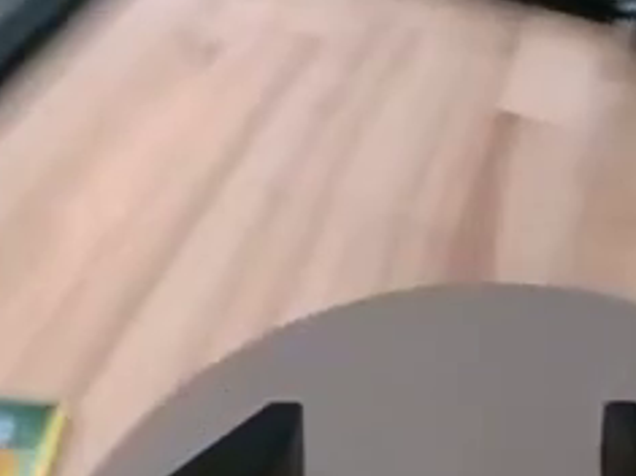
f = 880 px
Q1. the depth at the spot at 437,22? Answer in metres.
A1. 0.544

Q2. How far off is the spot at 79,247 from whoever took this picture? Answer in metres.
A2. 0.397

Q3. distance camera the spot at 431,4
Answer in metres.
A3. 0.559

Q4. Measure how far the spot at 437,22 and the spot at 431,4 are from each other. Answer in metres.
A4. 0.022

